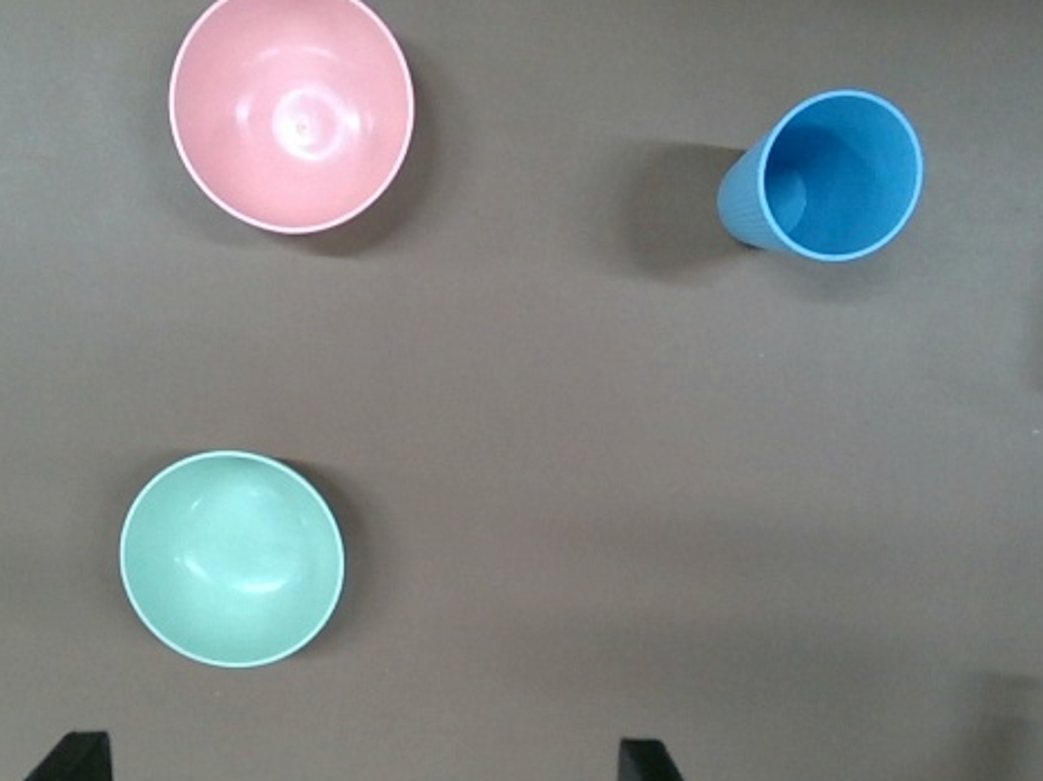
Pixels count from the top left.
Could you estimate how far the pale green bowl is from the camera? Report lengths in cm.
The camera is separated from the pale green bowl by 56.9 cm.
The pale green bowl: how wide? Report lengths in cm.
From the image, the width of the pale green bowl is estimated at 13.9 cm.
